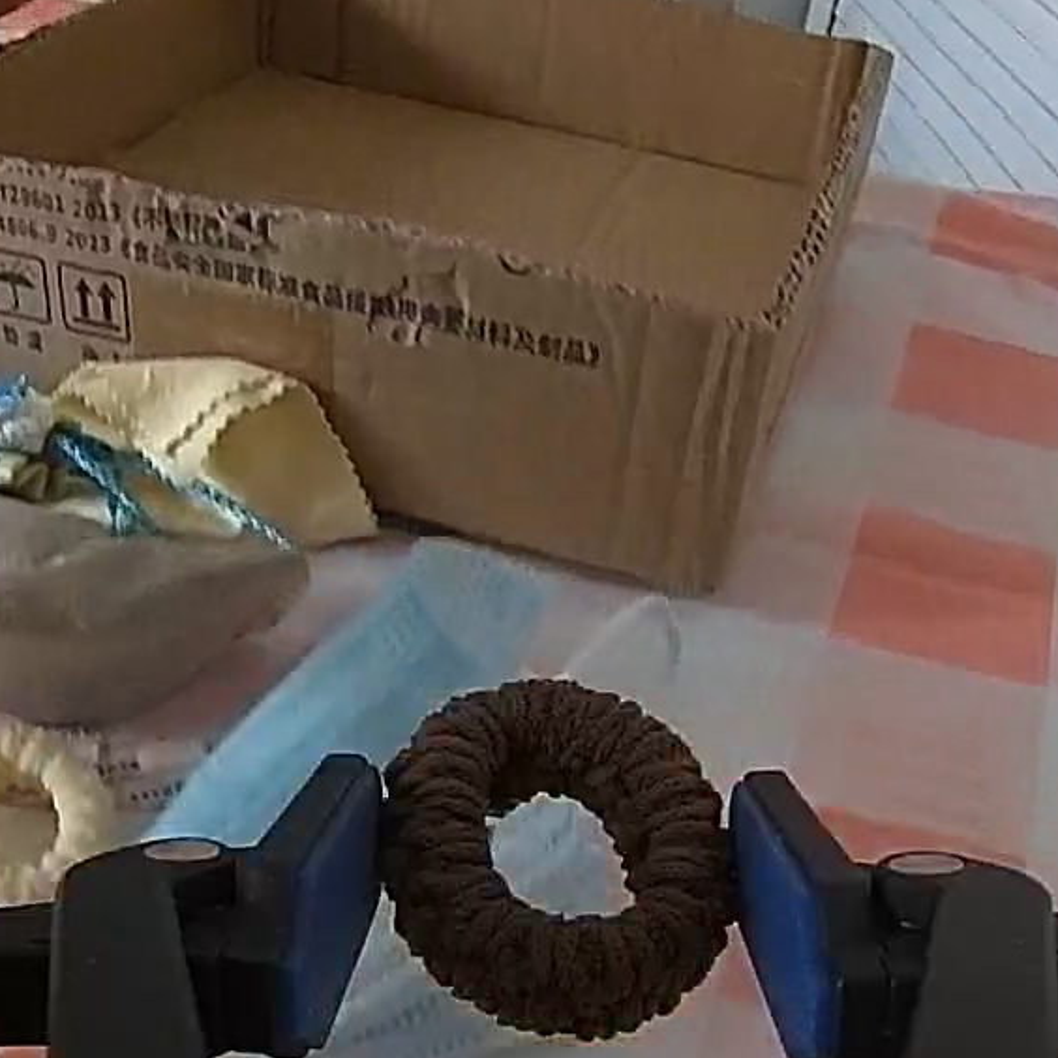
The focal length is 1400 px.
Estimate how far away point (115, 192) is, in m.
0.313
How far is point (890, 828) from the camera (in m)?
0.287
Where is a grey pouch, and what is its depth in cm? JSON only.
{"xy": [83, 595], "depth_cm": 25.4}
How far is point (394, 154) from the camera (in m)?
0.503
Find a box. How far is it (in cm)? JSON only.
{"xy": [383, 239], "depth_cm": 30.0}
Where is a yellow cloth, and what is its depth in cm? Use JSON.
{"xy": [214, 445], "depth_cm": 31.4}
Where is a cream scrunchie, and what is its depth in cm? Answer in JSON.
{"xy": [17, 811], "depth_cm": 25.9}
